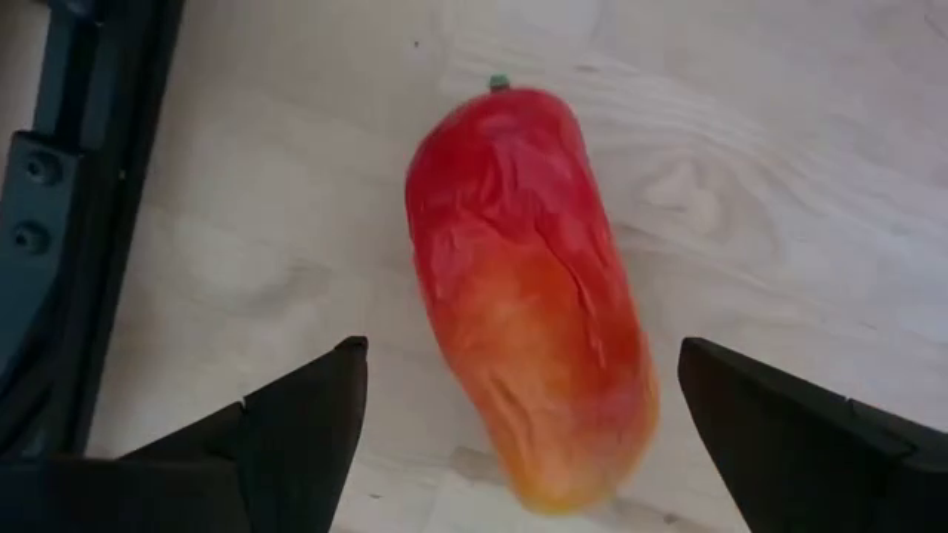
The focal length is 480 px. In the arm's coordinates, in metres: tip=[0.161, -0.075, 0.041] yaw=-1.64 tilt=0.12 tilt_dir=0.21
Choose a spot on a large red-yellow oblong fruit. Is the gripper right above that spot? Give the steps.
Large red-yellow oblong fruit: pixel (519, 264)
Going straight down, the gripper lands at: (519, 338)
Error right in the picture ≈ 0.000 m
Error up in the picture ≈ 0.019 m
Picture right, in the arm's axes = (cos(yaw), sin(yaw)) = (cos(-1.64), sin(-1.64)) = (-0.069, -0.998)
Picture up, in the arm's axes = (-sin(yaw), cos(yaw)) = (0.998, -0.069)
Move = error right × picture right + error up × picture up = 0.000 × (-0.069, -0.998) + 0.019 × (0.998, -0.069) = (0.019, -0.001) m
Target = tip + move = (0.161, -0.075) + (0.019, -0.001) = (0.180, -0.076) m
Length of the move = √(0.019² + (-0.001)²) = 0.019 m
Lined up (within 0.02 m)? 0.019 < 0.02, so yes
